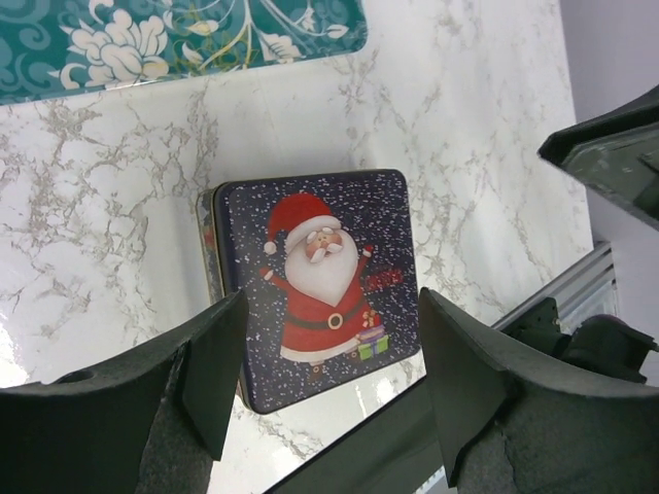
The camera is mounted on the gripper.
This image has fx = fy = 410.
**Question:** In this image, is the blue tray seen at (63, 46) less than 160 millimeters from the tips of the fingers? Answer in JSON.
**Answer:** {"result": false}

